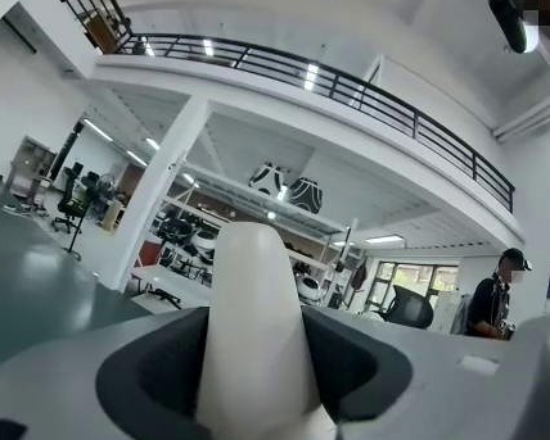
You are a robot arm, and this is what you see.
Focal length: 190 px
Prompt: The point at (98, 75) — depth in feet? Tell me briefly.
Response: The point at (98, 75) sits about 6.2 feet away.

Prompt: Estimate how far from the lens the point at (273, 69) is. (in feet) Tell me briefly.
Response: Roughly 7.4 feet from the viewpoint.

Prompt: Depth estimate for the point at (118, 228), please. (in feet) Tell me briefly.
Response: Roughly 5.3 feet from the viewpoint.

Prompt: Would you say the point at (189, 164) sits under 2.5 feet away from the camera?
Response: no

